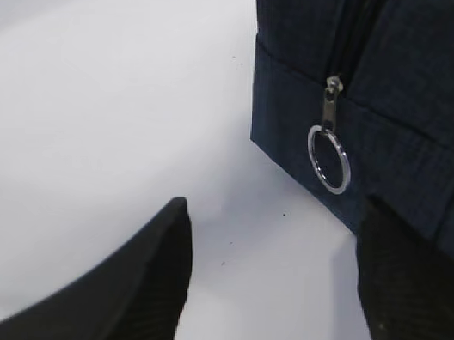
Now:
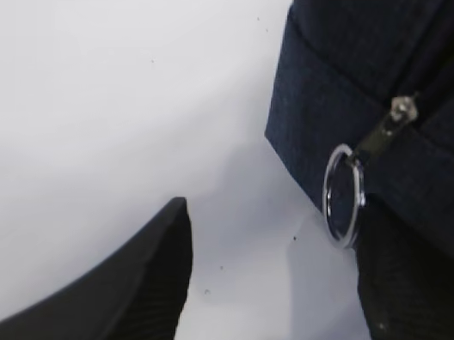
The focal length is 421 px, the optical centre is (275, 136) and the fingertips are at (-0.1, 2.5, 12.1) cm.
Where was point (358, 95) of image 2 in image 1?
[307, 81]
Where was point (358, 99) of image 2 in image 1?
[307, 84]
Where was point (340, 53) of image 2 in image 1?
[290, 56]
